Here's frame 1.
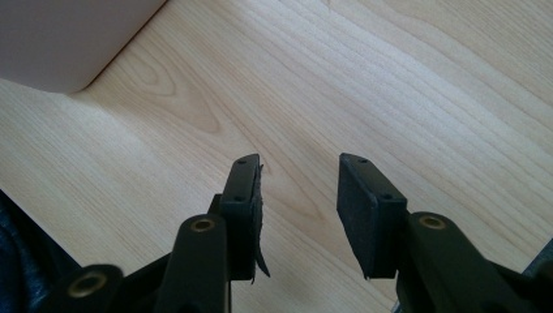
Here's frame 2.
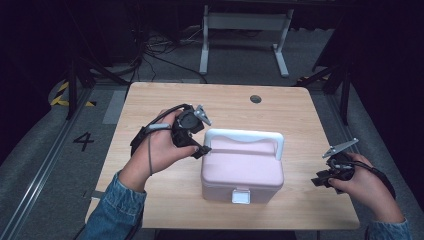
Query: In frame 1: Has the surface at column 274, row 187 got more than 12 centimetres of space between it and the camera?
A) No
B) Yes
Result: B)
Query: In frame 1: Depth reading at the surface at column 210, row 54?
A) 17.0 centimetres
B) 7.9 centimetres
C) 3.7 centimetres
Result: A)
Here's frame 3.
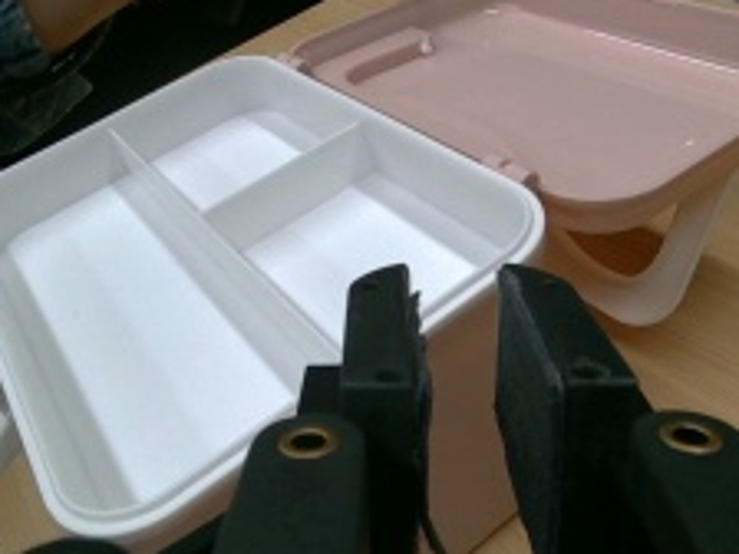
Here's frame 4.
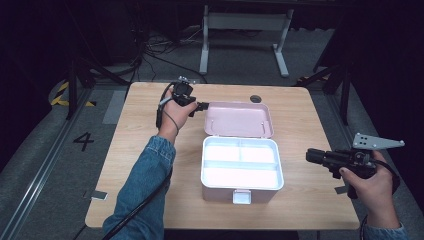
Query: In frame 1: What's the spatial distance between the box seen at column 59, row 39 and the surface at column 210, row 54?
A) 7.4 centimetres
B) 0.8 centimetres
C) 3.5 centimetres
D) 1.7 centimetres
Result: A)
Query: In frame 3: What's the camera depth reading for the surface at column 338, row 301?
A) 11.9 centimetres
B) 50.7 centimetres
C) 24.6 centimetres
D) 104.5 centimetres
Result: C)
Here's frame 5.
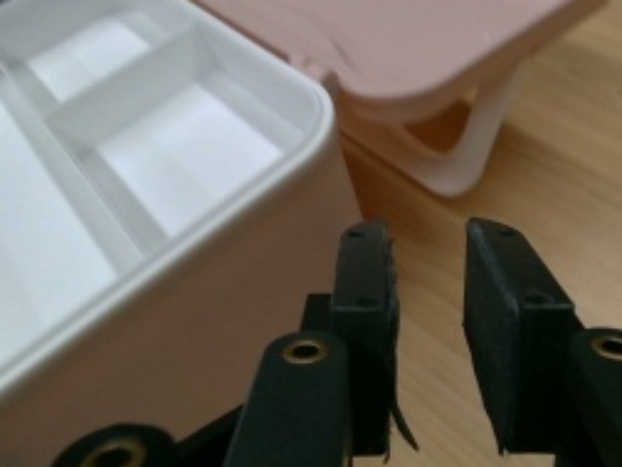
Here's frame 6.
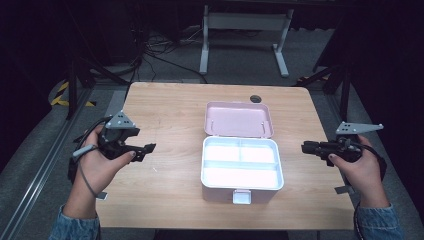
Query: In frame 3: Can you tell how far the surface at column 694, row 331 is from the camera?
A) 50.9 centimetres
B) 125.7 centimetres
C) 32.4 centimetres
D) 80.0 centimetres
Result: C)
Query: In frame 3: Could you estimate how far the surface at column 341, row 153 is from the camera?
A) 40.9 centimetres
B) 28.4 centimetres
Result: B)
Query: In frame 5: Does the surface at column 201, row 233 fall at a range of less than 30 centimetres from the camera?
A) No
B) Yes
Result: B)
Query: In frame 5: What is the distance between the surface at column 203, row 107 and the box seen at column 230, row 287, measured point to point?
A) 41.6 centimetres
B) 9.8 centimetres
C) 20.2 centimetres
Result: B)
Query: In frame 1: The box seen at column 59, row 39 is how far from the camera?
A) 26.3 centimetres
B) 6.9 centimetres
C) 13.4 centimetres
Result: C)
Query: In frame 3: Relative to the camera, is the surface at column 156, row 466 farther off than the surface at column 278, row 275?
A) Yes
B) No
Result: B)
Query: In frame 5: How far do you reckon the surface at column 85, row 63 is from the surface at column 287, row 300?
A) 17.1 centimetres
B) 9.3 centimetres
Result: A)
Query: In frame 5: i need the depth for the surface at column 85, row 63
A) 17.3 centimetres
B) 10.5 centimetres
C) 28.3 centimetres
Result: C)
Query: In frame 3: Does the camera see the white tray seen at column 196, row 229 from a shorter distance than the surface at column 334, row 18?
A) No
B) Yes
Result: B)
